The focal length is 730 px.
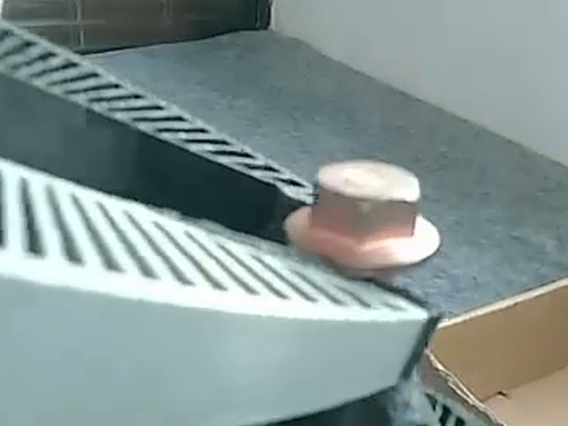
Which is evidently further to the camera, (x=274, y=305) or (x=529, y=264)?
(x=529, y=264)

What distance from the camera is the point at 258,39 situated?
0.79 m

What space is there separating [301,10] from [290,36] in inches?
1.37

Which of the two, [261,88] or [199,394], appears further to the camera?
[261,88]

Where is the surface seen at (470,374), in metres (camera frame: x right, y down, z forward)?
(0.076, 0.066, 0.289)

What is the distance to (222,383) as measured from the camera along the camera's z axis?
7.3 cm

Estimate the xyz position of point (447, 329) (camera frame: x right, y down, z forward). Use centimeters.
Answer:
(6.1, 4.4, 26.9)

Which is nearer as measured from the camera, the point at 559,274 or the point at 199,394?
the point at 199,394

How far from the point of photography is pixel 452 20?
0.59 meters

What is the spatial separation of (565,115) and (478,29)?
0.336ft

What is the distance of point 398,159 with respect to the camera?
1.747ft

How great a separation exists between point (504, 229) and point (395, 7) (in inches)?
10.72

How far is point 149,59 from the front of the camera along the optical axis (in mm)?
713

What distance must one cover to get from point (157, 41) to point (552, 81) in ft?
1.32

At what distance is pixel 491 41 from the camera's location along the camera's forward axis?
0.56 m

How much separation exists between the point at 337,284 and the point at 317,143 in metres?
0.47

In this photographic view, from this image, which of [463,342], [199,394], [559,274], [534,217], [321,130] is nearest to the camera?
[199,394]

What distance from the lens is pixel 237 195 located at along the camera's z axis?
0.11 metres

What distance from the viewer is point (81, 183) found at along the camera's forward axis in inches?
4.37

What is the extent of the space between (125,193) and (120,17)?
25.78 inches

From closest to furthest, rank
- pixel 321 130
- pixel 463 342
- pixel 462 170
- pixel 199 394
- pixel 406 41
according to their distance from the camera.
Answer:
pixel 199 394, pixel 463 342, pixel 462 170, pixel 321 130, pixel 406 41

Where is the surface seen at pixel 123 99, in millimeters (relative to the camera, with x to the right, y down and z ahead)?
(-23, -16, 113)

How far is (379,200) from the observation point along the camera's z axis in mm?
92
